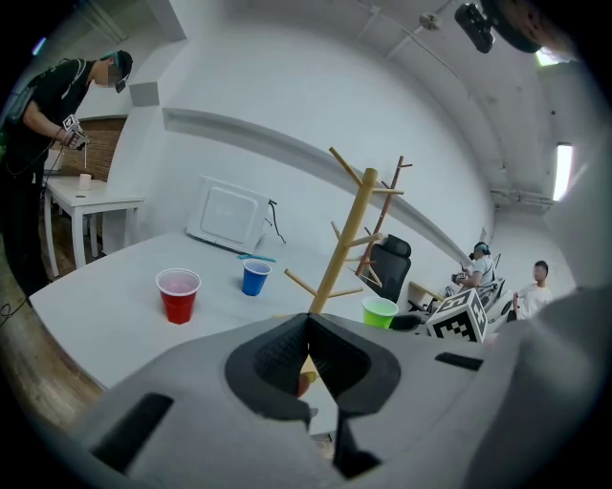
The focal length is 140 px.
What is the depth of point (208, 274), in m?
0.354
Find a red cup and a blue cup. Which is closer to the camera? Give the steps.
Red cup: at (178, 294), depth ≈ 16.1 cm
Blue cup: at (253, 278), depth ≈ 33.2 cm
Compare the depths: 16.1 < 33.2
Closer: red cup
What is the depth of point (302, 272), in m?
0.632
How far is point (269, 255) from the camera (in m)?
0.690
